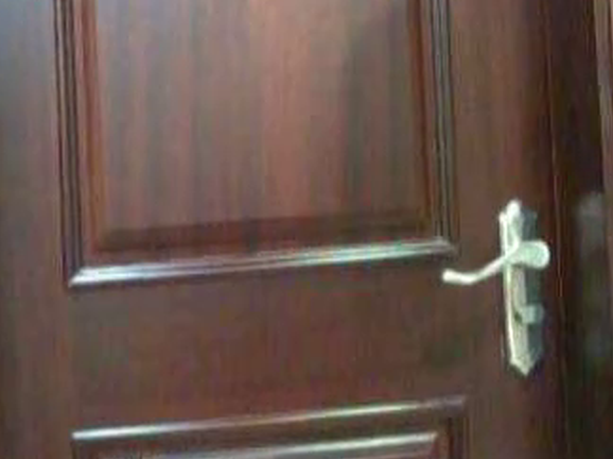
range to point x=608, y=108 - 64 cm
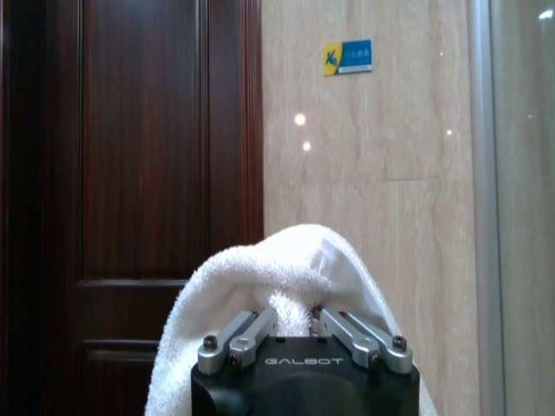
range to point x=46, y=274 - 91 cm
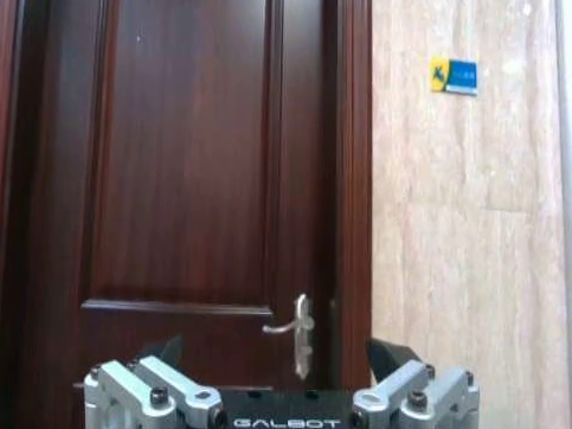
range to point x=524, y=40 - 102 cm
